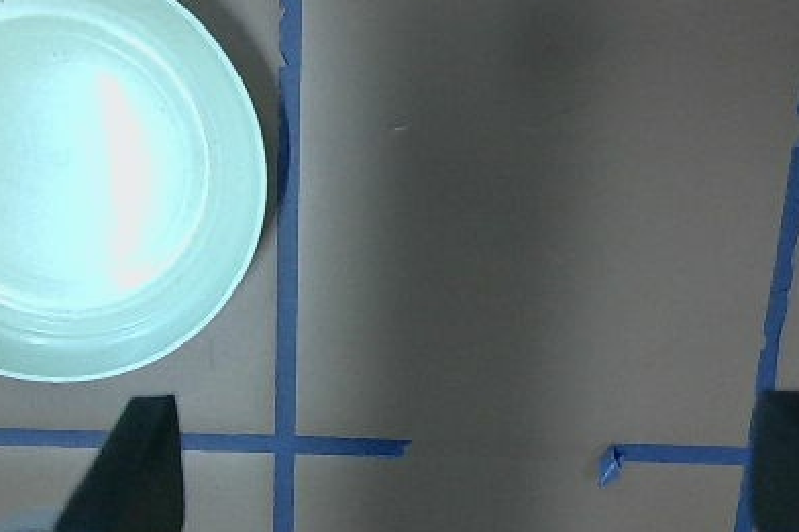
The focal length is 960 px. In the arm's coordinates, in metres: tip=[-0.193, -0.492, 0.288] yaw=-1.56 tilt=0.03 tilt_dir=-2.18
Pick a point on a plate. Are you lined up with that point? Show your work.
Plate: pixel (41, 155)
Going straight down, the gripper lands at: (418, 137)
Error right in the picture ≈ -0.171 m
Error up in the picture ≈ -0.005 m
Picture right, in the arm's axes = (cos(yaw), sin(yaw)) = (cos(-1.56), sin(-1.56)) = (0.011, -1.000)
Picture up, in the arm's axes = (-sin(yaw), cos(yaw)) = (1.000, 0.011)
Move = error right × picture right + error up × picture up = -0.171 × (0.011, -1.000) + (-0.005) × (1.000, 0.011) = (-0.007, 0.171) m
New position = tip + move = (-0.193, -0.492) + (-0.007, 0.171) = (-0.200, -0.321) m
Length of the move = √((-0.007)² + 0.171²) = 0.171 m
Lined up (within 0.02 m)? 0.171 ≥ 0.02, so no
